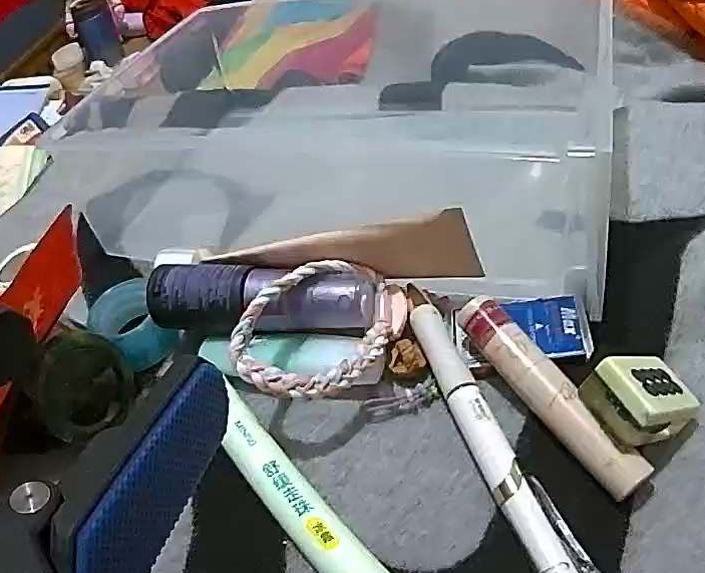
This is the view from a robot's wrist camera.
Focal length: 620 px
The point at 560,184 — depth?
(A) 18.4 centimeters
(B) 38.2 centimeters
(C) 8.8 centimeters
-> A
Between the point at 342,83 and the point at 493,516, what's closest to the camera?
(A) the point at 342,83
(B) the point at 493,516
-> B
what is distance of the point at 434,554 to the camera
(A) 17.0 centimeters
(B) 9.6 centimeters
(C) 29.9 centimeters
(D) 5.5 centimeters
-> A
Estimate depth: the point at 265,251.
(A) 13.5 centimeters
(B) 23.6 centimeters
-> B
